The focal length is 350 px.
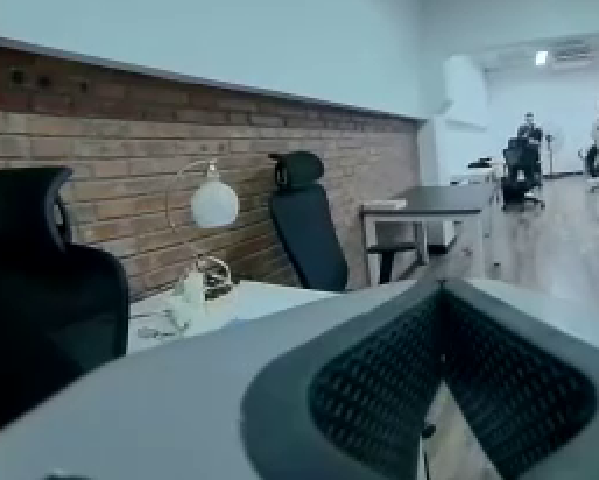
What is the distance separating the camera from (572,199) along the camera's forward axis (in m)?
4.368

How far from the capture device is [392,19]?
2.351 m

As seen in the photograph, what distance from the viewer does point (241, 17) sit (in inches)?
47.90

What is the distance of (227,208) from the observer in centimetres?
105.4

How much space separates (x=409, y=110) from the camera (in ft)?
8.989

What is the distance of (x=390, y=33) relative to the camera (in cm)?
234.6

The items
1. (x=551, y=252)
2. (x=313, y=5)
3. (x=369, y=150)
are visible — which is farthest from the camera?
(x=551, y=252)

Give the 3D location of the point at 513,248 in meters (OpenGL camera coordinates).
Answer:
(2.096, -0.201, -3.204)

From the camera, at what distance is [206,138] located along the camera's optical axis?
1.359 meters

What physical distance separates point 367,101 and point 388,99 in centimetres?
38.3

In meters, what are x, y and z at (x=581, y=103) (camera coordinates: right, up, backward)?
(4.200, 1.852, -3.893)

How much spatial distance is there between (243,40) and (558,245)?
131.24 inches

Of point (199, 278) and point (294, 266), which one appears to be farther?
point (294, 266)

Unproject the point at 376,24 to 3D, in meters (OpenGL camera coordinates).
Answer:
(0.460, 1.490, -2.132)

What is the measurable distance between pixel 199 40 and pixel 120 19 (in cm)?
29.0

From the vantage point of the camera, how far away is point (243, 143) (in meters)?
1.509

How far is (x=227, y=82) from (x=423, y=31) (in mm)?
2715

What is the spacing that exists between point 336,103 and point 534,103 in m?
4.420

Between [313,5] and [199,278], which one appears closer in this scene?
[199,278]

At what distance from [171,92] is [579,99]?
5554 mm

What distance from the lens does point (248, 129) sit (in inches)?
59.77

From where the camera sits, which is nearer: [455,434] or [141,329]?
[141,329]

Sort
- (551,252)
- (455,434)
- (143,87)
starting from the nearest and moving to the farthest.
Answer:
1. (143,87)
2. (455,434)
3. (551,252)
